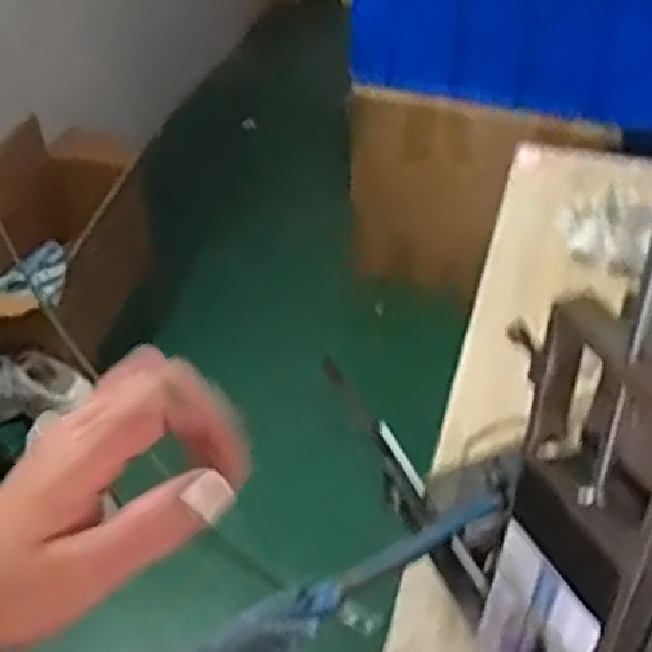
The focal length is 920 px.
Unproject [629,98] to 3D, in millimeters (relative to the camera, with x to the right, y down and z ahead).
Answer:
(454, -340, 1378)

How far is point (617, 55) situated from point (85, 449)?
124.3 cm

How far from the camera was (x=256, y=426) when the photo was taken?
1.695 metres

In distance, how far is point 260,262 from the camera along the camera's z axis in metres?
2.349

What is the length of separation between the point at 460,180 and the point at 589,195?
765 millimetres

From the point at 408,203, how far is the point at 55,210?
628 mm

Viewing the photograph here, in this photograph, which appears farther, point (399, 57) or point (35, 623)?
point (399, 57)

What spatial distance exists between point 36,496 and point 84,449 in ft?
0.075

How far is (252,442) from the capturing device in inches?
67.30

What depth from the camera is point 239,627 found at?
417mm

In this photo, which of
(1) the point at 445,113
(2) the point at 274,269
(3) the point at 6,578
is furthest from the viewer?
(2) the point at 274,269

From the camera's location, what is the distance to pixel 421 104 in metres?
1.457

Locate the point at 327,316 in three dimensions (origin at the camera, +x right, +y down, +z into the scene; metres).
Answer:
(0.002, -0.017, 1.645)

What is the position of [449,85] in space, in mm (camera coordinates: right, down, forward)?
(198, -386, 1474)

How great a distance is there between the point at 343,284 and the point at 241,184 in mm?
699

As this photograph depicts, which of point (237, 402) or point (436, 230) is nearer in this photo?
point (436, 230)

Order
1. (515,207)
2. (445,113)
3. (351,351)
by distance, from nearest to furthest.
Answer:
1. (515,207)
2. (445,113)
3. (351,351)

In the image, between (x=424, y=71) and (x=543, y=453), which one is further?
(x=424, y=71)

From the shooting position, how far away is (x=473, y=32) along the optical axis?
56.00 inches

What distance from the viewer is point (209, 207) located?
219.5 cm

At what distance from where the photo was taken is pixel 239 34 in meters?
2.387

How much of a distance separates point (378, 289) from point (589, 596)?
1.301 m

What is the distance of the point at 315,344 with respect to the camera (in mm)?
1657
